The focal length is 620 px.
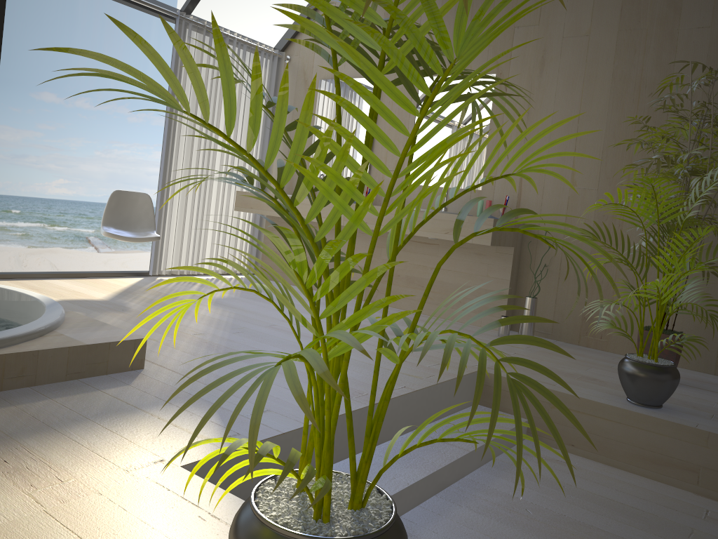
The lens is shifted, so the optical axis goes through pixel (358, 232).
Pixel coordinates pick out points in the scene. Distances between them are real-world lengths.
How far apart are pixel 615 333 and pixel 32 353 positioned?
11.1 feet

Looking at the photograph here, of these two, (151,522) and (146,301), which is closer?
(151,522)

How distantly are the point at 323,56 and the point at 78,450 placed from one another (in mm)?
1270

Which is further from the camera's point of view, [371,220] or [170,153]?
[170,153]

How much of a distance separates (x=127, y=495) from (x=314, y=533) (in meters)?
0.72

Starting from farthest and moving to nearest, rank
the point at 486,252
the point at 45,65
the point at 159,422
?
the point at 45,65 → the point at 486,252 → the point at 159,422

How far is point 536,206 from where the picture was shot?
4369mm

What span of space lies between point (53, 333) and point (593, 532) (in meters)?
2.07

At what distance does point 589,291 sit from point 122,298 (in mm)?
3033

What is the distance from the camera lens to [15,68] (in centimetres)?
1317

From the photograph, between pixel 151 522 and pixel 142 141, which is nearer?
pixel 151 522

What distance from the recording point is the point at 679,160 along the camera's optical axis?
3.34 metres

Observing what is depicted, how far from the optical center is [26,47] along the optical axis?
13267 millimetres

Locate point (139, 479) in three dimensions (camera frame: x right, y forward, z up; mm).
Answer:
(-541, 1532, -610)

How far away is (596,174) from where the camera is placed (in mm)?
4136

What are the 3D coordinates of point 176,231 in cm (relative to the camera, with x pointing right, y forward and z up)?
(-150, 509, 1)

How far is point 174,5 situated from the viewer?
1499 centimetres

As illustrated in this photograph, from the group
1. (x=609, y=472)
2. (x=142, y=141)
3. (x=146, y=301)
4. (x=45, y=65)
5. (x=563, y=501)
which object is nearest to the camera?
(x=563, y=501)

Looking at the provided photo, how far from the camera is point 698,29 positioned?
3812 millimetres

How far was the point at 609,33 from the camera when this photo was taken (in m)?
4.12

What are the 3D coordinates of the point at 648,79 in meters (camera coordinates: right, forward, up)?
(1.85, 3.97, 0.97)

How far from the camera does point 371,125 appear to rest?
807 millimetres

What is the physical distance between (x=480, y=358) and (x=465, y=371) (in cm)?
234
